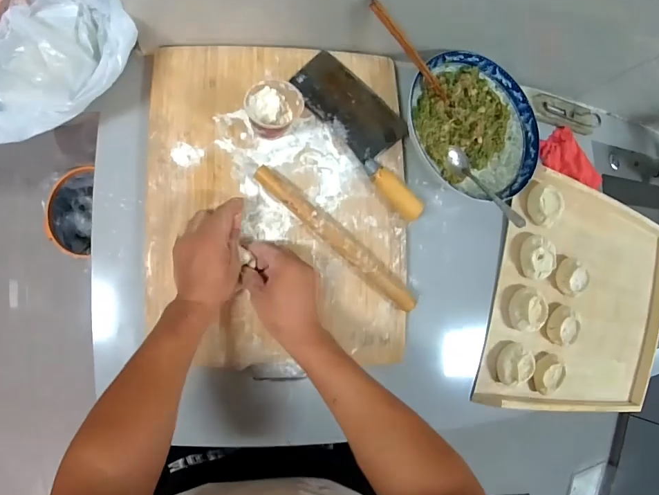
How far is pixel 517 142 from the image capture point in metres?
0.64

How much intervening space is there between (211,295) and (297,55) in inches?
14.53

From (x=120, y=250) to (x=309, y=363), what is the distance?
0.972 feet

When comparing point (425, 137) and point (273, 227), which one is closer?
point (273, 227)

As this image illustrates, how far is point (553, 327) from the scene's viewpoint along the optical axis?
66.7 centimetres

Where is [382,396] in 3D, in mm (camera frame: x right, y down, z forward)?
(59, 155, 428)

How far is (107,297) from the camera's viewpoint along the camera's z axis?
1.715 feet

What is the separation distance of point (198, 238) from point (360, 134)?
26.8cm

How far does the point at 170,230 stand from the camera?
1.725ft

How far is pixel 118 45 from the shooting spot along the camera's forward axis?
0.45m

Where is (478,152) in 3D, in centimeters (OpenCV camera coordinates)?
(24.2, -15.0, 64.4)

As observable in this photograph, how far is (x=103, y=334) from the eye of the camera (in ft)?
1.70

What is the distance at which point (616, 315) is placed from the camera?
0.74 m

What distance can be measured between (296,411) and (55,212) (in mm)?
871

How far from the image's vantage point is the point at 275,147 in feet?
1.86

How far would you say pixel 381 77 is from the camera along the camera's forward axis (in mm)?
609

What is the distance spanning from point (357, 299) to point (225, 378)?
0.21m

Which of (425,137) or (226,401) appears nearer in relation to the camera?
(226,401)

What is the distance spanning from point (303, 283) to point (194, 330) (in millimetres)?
135

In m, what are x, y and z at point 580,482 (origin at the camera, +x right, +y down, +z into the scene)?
(1.388, 1.204, 1.706)
